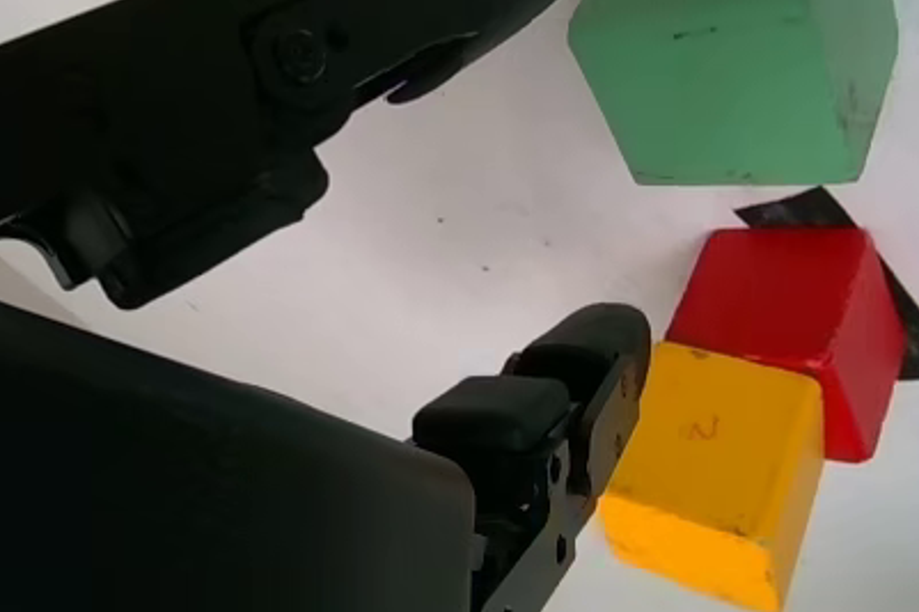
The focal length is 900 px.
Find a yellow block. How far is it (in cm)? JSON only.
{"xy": [709, 500], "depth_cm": 21.9}
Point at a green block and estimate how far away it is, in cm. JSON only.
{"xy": [734, 37], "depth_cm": 17.8}
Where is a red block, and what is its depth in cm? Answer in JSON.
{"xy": [794, 296], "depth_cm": 25.0}
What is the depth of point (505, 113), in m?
0.305
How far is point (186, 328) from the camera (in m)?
0.635
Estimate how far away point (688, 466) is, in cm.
22.5
